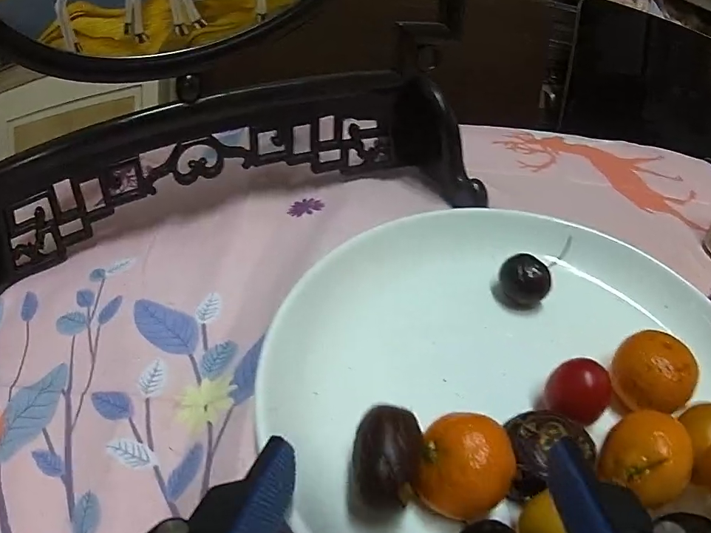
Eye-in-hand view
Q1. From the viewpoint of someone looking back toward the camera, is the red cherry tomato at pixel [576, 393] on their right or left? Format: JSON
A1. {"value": "left"}

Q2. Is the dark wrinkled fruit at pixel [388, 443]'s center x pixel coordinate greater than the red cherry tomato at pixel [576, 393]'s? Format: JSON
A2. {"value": "no"}

